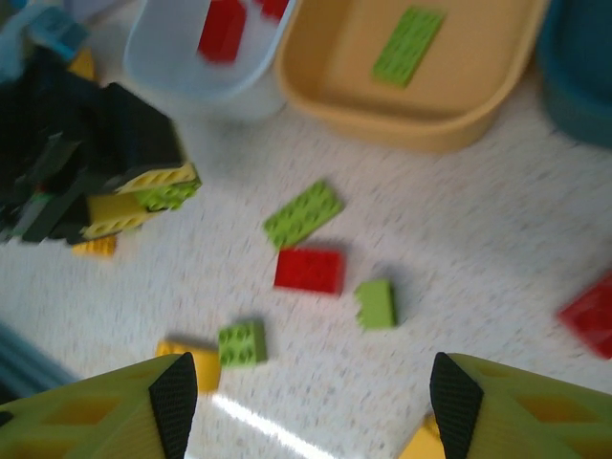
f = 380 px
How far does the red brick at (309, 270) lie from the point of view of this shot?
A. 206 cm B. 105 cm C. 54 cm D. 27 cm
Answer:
D. 27 cm
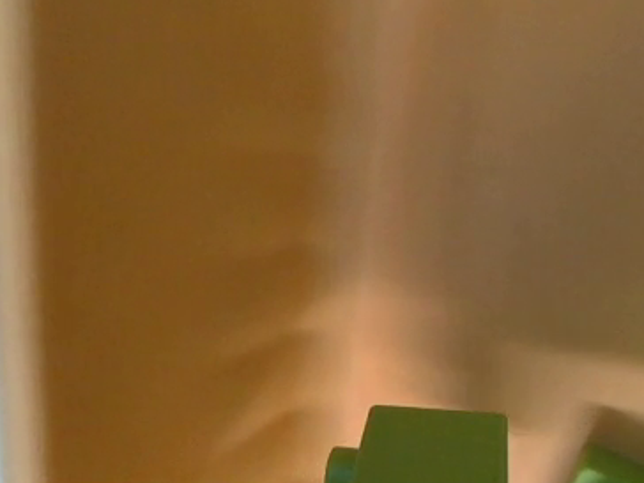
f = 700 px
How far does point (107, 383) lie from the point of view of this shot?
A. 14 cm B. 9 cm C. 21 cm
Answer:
B. 9 cm
